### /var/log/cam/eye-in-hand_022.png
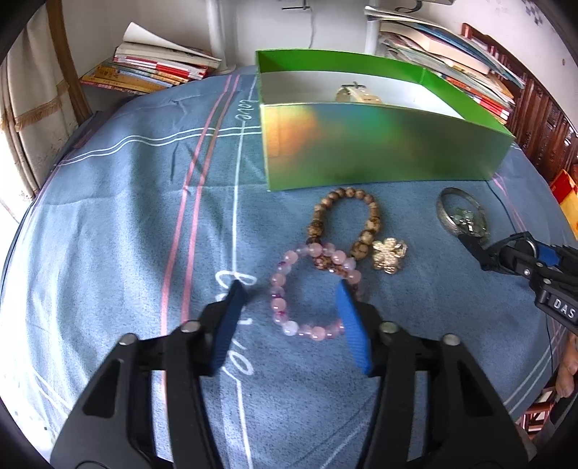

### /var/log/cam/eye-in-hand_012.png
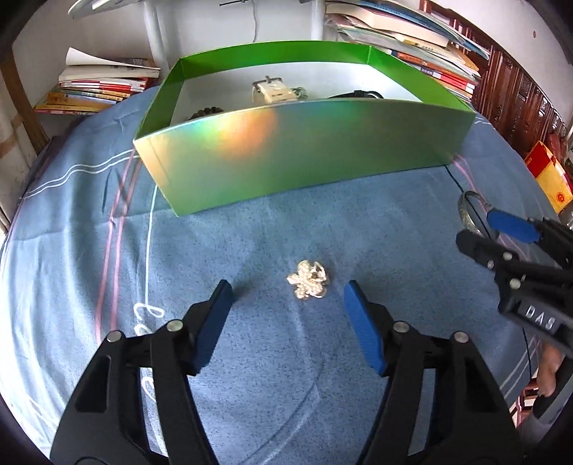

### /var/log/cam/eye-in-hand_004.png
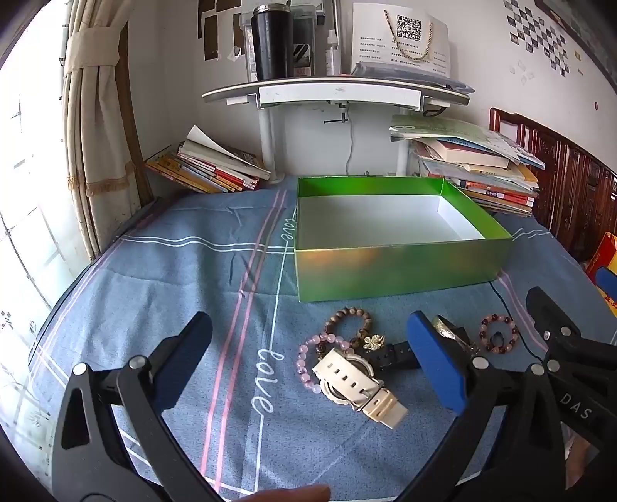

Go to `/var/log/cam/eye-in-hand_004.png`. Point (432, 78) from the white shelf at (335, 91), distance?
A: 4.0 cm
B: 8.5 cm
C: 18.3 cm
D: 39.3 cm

C

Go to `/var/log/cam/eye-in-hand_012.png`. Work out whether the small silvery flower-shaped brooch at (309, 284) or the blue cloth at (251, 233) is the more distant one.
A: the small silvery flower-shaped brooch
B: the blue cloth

B

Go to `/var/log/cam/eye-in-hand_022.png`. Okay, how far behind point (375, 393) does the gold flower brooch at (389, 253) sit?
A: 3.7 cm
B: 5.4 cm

A

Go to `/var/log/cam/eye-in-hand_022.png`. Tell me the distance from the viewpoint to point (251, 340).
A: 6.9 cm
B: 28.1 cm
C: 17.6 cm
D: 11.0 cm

D

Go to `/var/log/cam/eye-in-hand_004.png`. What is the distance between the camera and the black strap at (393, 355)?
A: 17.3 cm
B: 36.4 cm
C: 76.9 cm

A

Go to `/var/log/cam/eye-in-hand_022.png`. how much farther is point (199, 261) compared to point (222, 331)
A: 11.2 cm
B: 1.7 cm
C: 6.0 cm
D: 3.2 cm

C

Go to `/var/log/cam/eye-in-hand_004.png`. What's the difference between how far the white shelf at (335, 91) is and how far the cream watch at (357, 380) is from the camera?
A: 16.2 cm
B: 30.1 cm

A

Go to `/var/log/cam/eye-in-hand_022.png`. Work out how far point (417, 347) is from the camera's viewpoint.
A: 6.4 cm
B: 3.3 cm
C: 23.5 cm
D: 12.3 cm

A

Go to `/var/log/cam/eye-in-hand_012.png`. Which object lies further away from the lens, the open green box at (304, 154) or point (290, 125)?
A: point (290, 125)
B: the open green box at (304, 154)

B

